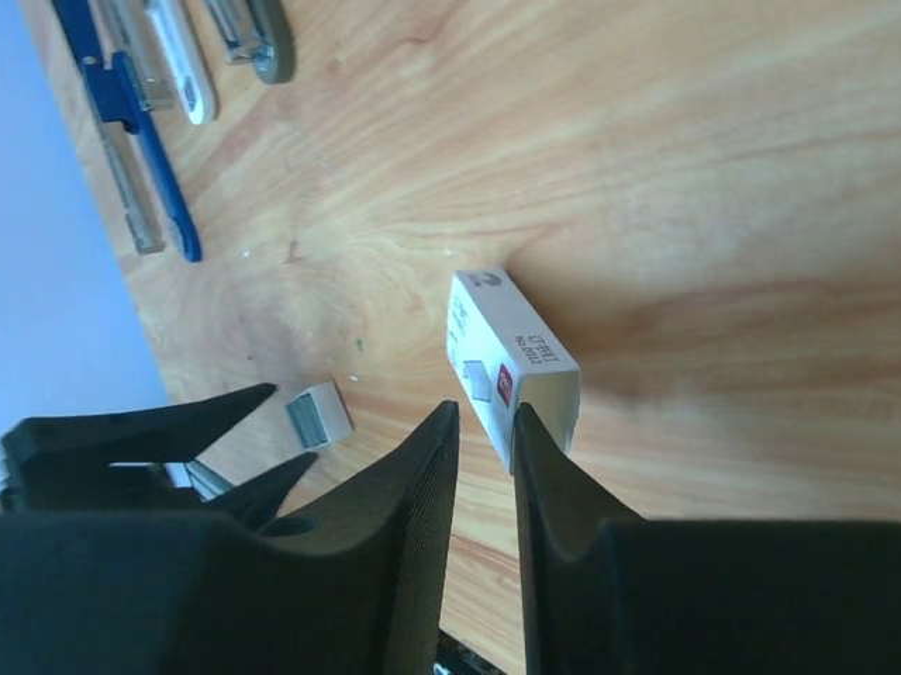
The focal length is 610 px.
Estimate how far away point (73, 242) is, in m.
0.776
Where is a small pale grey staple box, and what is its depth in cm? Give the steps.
Location: (318, 415)
Opposite edges: (307, 388), (329, 441)
Apparent span = sqrt((329 - 307)^2 + (441 - 388)^2) = 57 px
Actual span ≈ 3.0 cm
Distance from the camera = focal length * actual span / apparent span = 610 * 3.0 / 57 = 32.1 cm
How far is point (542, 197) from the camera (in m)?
0.159
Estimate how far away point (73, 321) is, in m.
0.777
